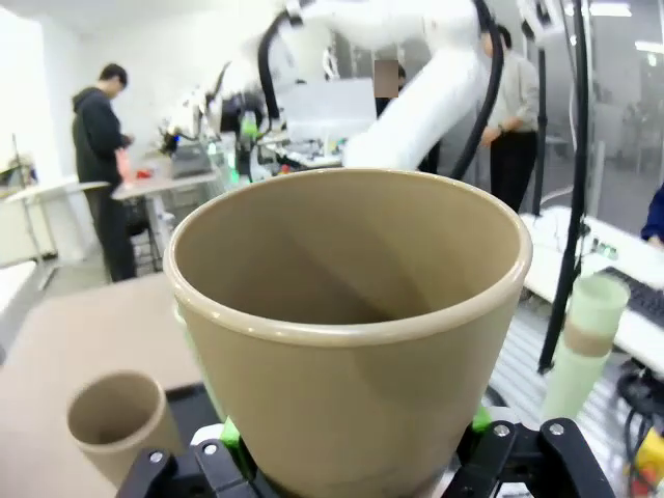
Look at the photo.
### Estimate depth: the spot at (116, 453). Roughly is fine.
20 centimetres

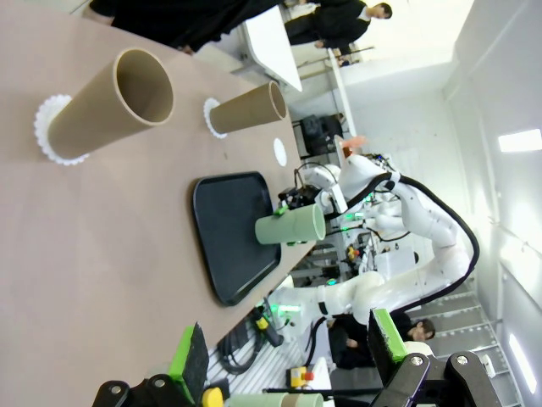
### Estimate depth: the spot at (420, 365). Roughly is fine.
8 centimetres

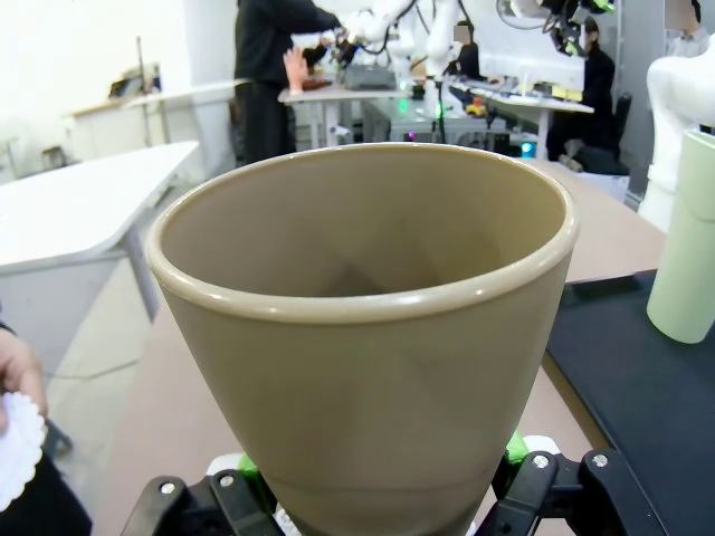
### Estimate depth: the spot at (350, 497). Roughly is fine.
8 centimetres

